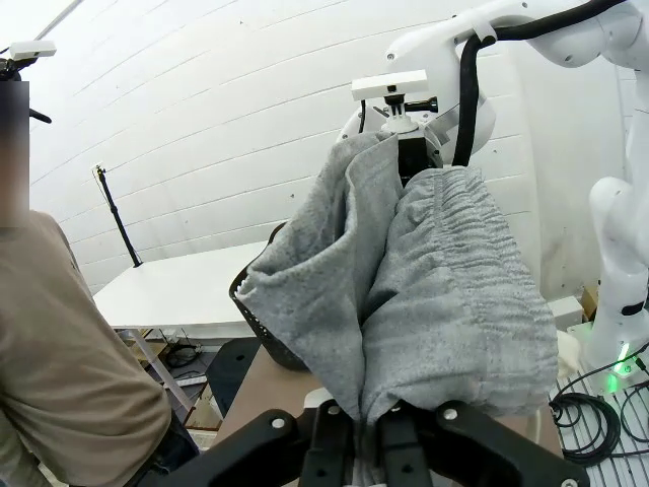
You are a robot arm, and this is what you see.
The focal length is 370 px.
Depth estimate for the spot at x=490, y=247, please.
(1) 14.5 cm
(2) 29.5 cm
(1) 14.5 cm
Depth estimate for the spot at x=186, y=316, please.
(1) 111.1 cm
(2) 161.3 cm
(1) 111.1 cm
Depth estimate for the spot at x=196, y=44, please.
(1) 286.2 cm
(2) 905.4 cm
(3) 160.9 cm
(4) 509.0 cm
(3) 160.9 cm
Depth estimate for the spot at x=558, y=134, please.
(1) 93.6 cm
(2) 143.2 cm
(2) 143.2 cm
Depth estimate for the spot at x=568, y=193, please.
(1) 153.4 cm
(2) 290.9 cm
(1) 153.4 cm
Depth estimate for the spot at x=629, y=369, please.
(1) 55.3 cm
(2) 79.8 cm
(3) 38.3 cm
(1) 55.3 cm
